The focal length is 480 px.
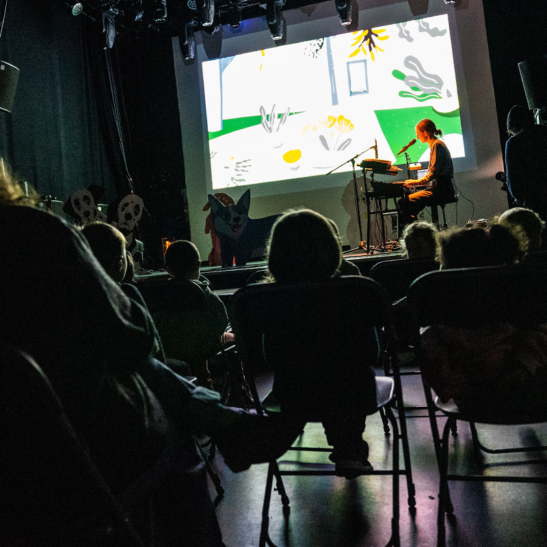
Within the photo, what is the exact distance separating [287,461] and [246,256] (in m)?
3.31

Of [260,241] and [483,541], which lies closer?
[483,541]

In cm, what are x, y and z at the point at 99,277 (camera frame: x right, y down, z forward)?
(-33, 1, 92)

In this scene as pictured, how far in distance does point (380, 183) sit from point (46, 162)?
14.1 ft

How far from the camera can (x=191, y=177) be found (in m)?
7.78

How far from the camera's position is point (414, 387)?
318cm

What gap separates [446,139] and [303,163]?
6.52ft

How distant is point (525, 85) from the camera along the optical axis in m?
5.13

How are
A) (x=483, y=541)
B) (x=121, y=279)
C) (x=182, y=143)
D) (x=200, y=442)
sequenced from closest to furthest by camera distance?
(x=483, y=541)
(x=121, y=279)
(x=200, y=442)
(x=182, y=143)

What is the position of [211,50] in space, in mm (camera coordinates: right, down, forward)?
(-953, -3429, 7469)

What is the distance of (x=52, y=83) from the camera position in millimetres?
6578

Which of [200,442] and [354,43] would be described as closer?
[200,442]

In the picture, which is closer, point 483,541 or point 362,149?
point 483,541

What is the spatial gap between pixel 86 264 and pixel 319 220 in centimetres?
85

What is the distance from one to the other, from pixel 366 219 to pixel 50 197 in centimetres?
420

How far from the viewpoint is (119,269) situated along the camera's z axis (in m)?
1.71

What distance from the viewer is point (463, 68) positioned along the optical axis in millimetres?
6480

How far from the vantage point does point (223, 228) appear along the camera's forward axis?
17.1 ft

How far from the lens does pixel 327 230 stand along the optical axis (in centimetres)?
159

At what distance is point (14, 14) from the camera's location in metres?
5.98

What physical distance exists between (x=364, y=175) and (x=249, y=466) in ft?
15.9

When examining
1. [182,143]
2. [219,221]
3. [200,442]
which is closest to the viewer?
[200,442]

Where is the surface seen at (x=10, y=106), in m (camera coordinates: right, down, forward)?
(-2.77, -1.76, 5.11)
